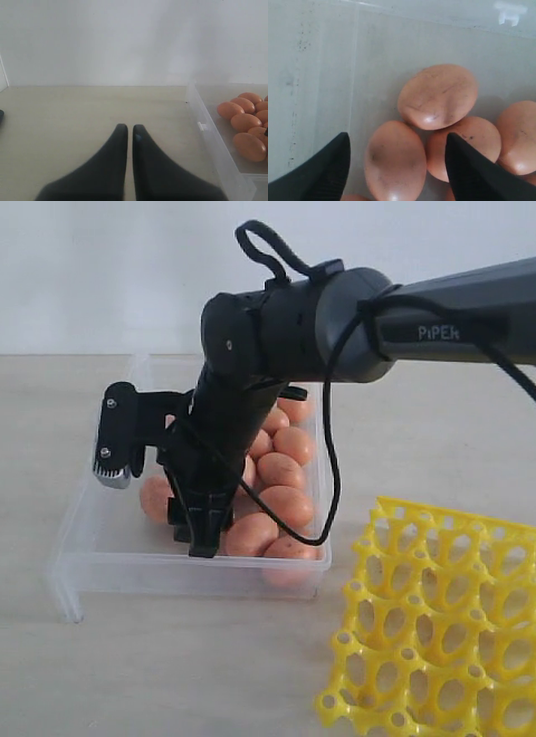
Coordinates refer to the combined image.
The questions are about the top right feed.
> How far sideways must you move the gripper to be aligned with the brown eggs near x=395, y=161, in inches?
0.1 left
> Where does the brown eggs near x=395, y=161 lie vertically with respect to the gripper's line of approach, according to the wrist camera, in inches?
0.3 down
